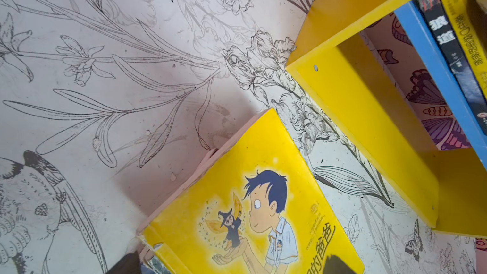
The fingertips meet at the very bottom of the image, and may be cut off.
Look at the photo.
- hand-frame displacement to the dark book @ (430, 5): right: 186 mm, up: 106 mm and forward: 167 mm
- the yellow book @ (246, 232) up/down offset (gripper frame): down: 54 mm
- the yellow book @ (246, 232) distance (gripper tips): 88 mm
